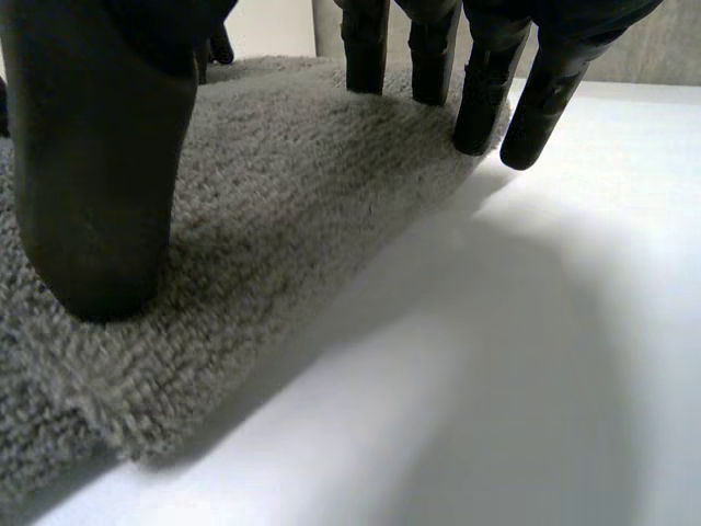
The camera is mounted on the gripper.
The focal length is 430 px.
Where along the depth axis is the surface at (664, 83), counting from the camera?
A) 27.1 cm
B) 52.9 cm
B
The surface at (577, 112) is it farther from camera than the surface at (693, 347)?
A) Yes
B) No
A
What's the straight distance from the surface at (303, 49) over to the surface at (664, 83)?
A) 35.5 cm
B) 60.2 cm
B
